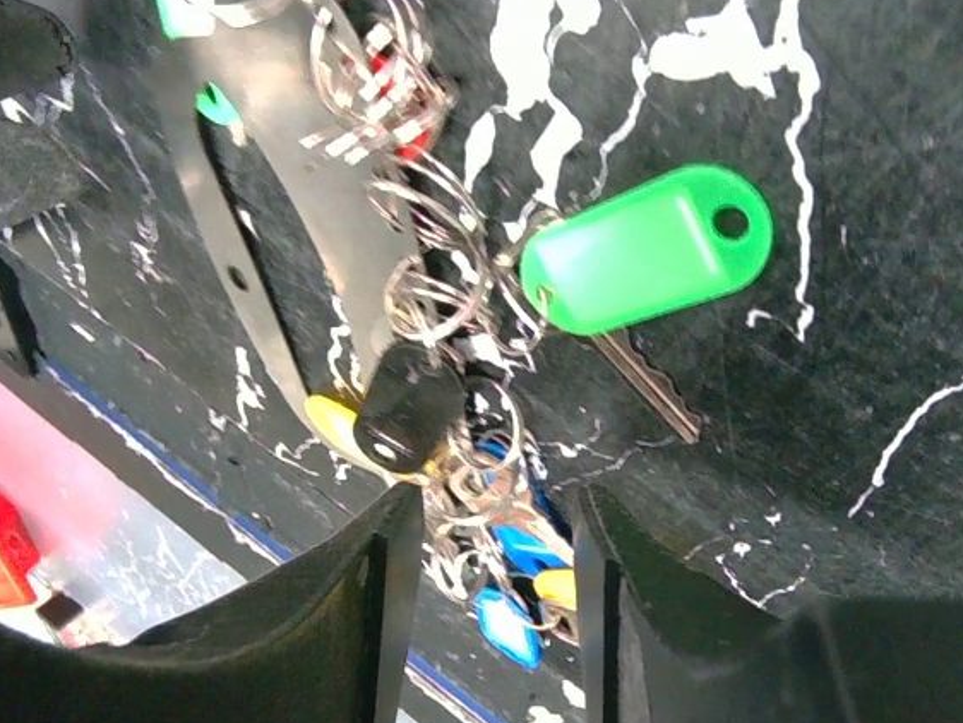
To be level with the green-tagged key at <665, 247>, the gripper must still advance 1.8 centimeters.
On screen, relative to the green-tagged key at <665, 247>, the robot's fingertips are lower.
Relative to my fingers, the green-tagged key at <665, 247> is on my right.
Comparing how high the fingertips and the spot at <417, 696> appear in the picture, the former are higher.
